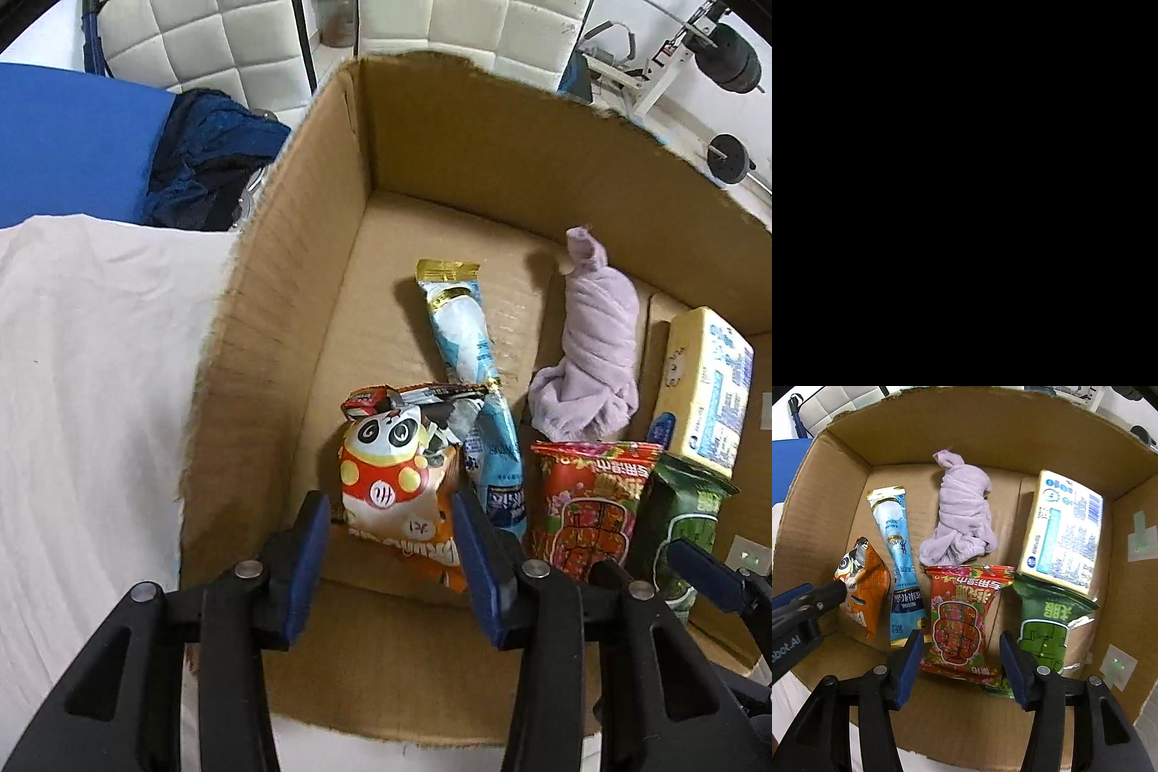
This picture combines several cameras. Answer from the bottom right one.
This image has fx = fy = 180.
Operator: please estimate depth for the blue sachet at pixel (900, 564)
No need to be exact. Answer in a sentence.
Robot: The blue sachet at pixel (900, 564) lies at roughly 16 cm from the camera.
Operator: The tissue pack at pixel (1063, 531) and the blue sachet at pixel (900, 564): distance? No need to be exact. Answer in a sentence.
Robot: The straight-line distance between the tissue pack at pixel (1063, 531) and the blue sachet at pixel (900, 564) is 14 cm.
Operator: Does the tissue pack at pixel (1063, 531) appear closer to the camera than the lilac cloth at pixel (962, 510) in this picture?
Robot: Yes.
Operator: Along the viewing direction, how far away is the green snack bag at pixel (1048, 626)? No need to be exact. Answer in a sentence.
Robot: As far as I can tell, the green snack bag at pixel (1048, 626) is 12 cm from the camera.
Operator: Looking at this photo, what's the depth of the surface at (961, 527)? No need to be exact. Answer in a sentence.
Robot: The estimated depth of the surface at (961, 527) from the camera is 14 cm.
